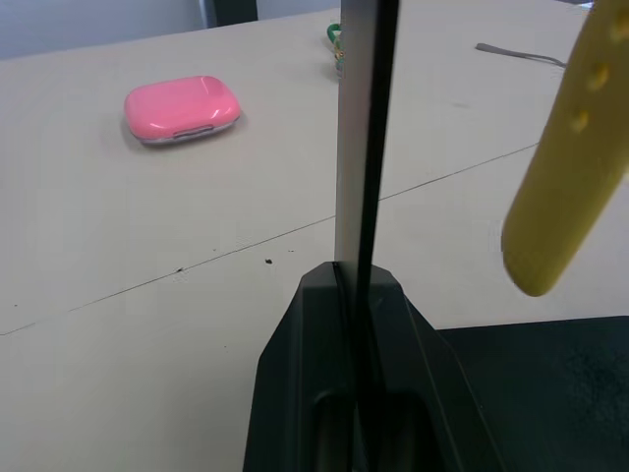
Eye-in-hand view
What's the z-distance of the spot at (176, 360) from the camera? The depth of the spot at (176, 360) is 14.5 centimetres.
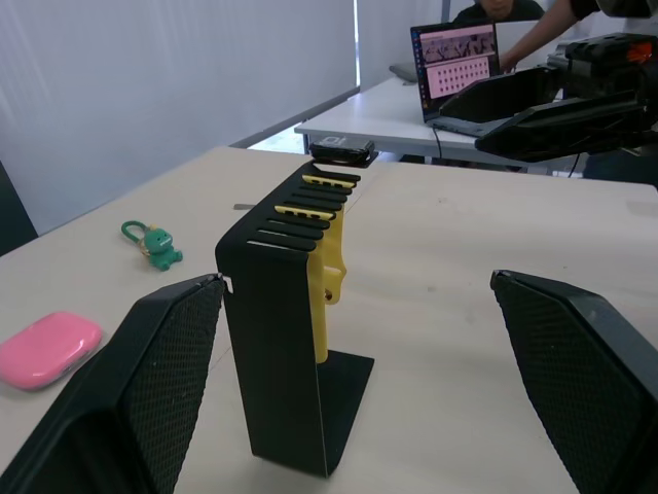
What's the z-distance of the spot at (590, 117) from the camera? The depth of the spot at (590, 117) is 20.4 centimetres.
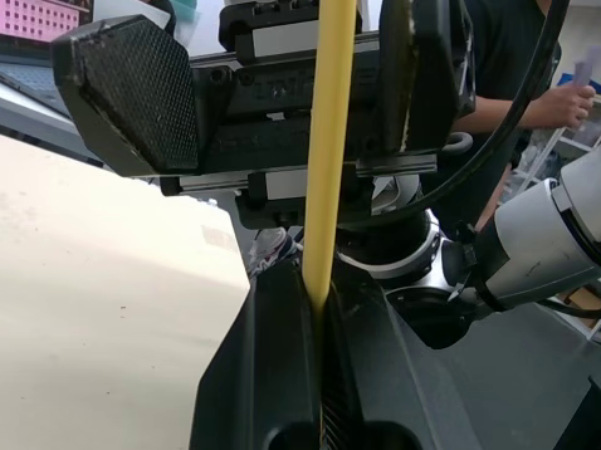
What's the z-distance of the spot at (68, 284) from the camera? The depth of the spot at (68, 284) is 35.8 centimetres.
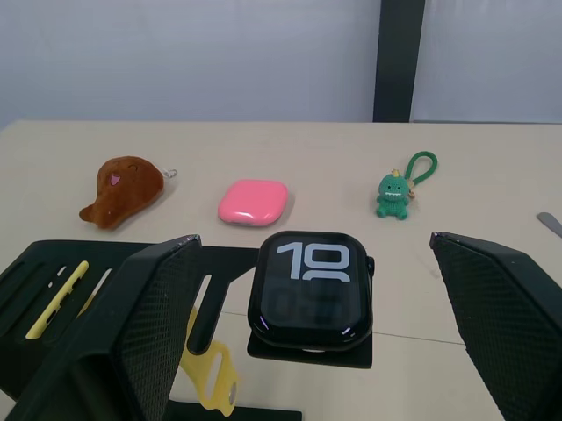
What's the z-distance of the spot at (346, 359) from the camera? The depth of the spot at (346, 359) is 8.9 centimetres.
